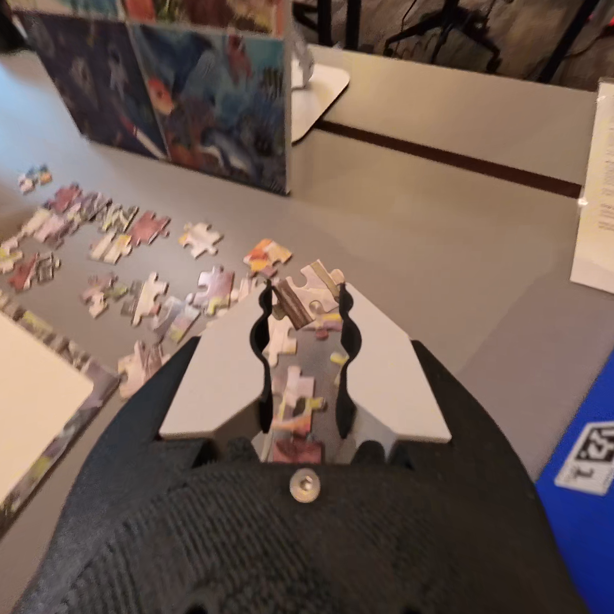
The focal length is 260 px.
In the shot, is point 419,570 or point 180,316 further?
point 180,316

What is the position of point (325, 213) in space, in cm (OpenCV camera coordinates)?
(1.8, -9.0, 24.9)

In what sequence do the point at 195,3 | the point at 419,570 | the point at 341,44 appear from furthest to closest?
1. the point at 341,44
2. the point at 195,3
3. the point at 419,570

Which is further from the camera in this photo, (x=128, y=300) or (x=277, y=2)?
(x=128, y=300)

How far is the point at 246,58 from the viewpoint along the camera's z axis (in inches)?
7.63

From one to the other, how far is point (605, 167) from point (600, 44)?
242.2 cm

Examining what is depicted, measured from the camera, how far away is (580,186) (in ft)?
0.775

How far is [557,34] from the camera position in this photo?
162.7 centimetres

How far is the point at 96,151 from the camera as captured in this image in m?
0.322

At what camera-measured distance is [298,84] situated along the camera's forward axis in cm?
34.1

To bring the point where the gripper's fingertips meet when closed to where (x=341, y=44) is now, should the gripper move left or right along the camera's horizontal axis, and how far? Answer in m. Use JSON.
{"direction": "right", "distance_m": 0.239}

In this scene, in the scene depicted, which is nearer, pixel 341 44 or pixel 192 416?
pixel 192 416

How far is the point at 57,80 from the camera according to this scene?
287 mm

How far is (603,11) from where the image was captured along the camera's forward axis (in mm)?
1185

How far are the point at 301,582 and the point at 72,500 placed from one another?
0.047m

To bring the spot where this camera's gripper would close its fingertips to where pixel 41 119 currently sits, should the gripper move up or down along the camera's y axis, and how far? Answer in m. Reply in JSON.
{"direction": "up", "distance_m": 0.252}

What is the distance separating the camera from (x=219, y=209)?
26.3cm

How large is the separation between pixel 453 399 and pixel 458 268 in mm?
173

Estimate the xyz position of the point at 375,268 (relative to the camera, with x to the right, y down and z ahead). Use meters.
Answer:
(0.058, -0.033, 0.219)

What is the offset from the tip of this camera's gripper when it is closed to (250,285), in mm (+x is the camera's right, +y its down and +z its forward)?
(-49, -4, 68)

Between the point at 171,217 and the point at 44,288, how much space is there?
13.1 cm

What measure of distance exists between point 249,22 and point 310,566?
27.8cm

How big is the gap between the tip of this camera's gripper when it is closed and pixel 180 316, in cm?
12.4

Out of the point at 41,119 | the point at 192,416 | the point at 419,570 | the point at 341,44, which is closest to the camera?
the point at 419,570

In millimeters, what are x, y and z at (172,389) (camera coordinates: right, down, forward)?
(-38, 23, 73)

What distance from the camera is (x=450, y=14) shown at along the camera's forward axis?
1.408 m

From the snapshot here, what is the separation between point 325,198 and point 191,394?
234mm
